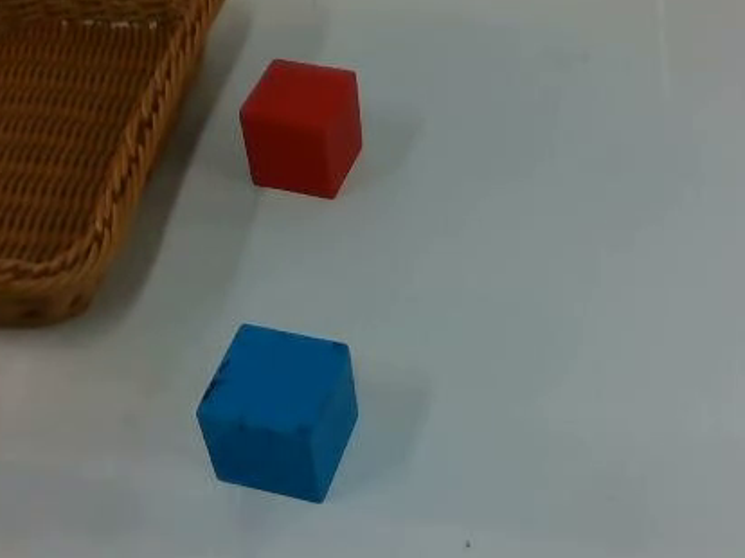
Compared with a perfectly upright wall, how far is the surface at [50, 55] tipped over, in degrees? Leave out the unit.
88
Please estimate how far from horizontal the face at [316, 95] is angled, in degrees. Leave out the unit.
1
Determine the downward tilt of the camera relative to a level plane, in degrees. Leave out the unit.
45
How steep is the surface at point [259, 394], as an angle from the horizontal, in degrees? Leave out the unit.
2
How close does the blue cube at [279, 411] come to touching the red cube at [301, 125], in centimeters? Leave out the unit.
13.7
